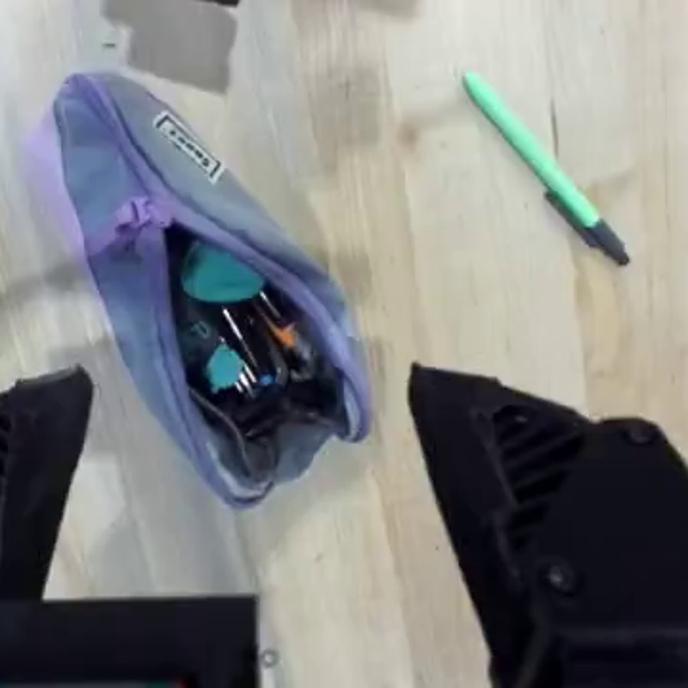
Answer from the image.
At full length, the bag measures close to 0.21 m.
